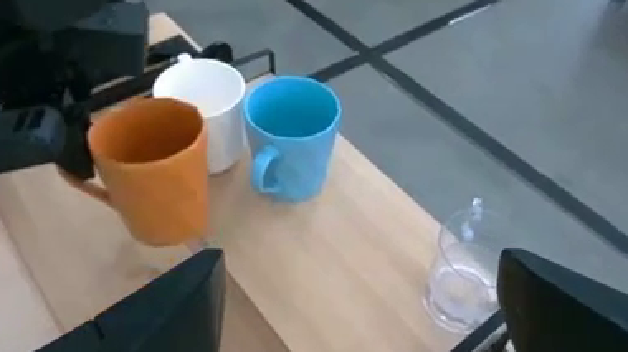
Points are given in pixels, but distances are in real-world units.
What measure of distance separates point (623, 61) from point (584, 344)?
2817 millimetres

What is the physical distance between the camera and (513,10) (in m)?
2.703

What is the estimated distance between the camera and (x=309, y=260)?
49.7 cm

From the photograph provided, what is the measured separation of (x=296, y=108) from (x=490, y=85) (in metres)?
1.956

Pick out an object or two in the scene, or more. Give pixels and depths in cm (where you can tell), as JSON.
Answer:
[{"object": "clear glass", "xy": [456, 276]}, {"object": "orange ceramic mug", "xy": [152, 167], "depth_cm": 38.4}, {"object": "white mug", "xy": [202, 99]}]

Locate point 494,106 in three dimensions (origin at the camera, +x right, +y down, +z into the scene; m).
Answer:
(0.747, -0.286, 2.202)

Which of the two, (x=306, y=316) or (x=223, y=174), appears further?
(x=223, y=174)

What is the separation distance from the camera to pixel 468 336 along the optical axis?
1.401ft

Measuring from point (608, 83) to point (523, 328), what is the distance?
103.43 inches

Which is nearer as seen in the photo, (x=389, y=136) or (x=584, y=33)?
(x=389, y=136)

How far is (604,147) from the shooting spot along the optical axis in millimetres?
2078

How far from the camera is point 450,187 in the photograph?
1.893 meters

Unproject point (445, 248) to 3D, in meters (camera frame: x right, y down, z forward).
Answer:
(0.108, 0.059, 0.438)

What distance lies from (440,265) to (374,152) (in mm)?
1553

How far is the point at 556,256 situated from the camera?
1718 mm

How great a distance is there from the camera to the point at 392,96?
221.4 centimetres

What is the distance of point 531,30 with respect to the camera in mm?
2585

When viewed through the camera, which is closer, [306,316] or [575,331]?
[575,331]
